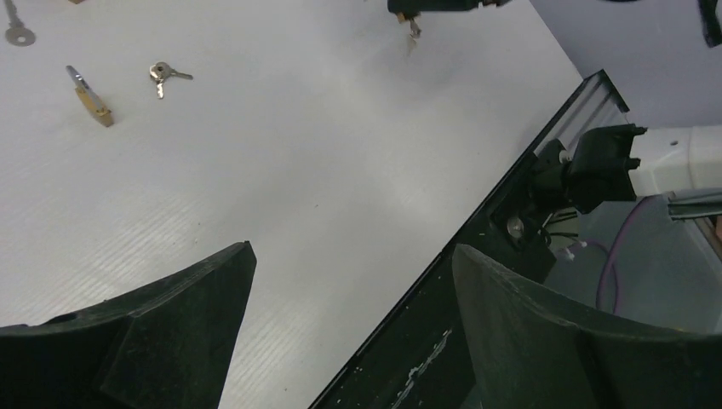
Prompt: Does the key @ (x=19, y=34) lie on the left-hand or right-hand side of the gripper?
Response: left

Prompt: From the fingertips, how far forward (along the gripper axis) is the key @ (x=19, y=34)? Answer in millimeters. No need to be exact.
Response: 234mm

